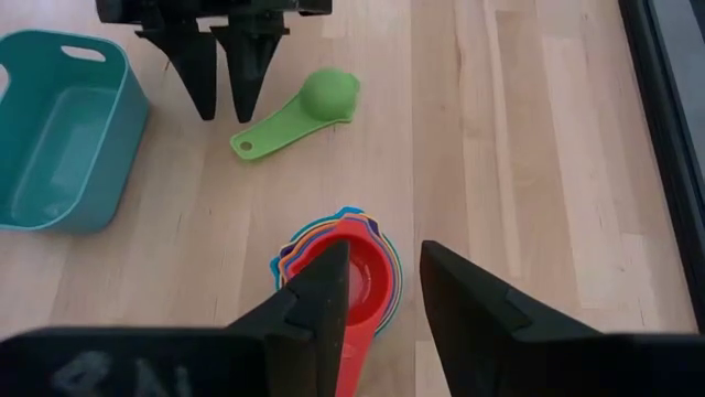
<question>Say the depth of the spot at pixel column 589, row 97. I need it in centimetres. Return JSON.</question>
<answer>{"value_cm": 35.9}</answer>
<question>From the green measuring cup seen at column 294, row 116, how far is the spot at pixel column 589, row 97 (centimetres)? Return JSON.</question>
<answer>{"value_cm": 29.6}</answer>
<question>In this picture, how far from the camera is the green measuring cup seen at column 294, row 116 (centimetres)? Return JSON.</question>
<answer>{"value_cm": 33.0}</answer>
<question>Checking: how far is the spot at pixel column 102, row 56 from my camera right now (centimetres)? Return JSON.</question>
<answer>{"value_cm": 31.3}</answer>
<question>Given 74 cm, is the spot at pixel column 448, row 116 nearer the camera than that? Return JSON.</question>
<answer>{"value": true}</answer>
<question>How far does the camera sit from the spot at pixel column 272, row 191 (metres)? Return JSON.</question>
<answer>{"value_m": 0.309}</answer>
